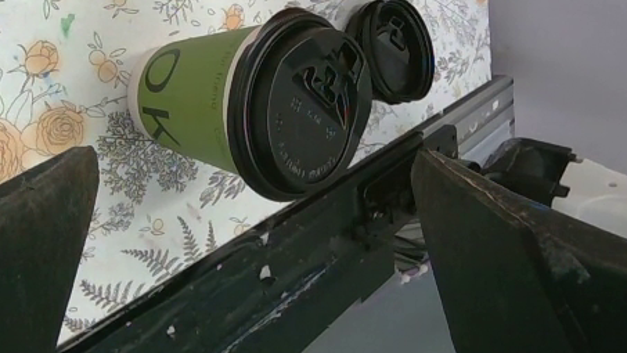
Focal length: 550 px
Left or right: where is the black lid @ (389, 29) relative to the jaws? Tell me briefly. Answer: My answer: right.
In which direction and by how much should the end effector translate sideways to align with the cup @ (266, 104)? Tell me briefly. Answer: Approximately 3mm to the right.
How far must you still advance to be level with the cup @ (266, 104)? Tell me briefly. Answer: 64mm or so.
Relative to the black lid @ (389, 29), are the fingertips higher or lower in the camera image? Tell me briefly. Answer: The fingertips are lower in the camera image.
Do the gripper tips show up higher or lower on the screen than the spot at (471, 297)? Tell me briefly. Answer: The gripper tips are higher in the frame.
